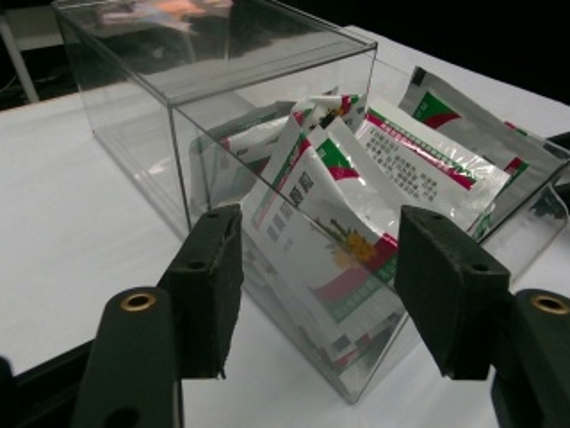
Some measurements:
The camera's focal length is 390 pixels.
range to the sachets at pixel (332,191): 14cm
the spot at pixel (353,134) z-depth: 17cm
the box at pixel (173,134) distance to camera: 20cm
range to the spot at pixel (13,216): 28cm
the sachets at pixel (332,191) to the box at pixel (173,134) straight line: 10cm
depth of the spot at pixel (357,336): 16cm
